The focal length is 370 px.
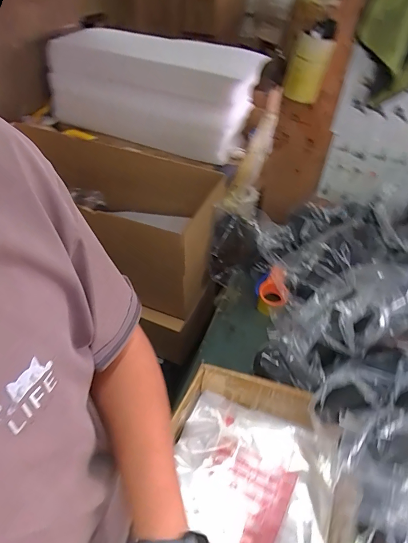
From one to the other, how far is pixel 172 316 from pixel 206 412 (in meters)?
0.439

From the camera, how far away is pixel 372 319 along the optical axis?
59.8 cm

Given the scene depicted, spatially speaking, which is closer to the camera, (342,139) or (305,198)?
(342,139)

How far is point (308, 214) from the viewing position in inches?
40.79

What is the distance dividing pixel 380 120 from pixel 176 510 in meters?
0.937

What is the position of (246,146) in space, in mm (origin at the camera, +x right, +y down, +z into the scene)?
(172, -508, 1495)

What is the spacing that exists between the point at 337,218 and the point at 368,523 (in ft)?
2.484

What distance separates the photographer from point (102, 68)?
4.529 ft

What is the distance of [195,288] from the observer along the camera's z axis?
1260mm

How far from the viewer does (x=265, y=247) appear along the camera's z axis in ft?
3.447

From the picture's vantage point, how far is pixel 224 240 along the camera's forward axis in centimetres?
113.4

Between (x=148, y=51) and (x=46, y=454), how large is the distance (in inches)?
61.94

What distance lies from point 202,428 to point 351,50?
0.879 meters

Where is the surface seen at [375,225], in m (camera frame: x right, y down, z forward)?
(0.426, -0.116, 0.917)

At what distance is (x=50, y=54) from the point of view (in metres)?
1.402

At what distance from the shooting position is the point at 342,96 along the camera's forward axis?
90.5 cm

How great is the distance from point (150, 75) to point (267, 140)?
490 millimetres

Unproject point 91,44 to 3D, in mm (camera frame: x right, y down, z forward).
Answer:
(-423, -851, 1383)

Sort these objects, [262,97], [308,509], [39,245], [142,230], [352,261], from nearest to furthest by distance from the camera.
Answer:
[39,245] < [308,509] < [352,261] < [142,230] < [262,97]

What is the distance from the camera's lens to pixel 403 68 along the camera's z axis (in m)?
0.816

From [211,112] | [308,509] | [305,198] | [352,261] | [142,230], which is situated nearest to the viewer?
[308,509]

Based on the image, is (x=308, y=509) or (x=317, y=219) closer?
(x=308, y=509)

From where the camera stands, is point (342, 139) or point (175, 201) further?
point (175, 201)
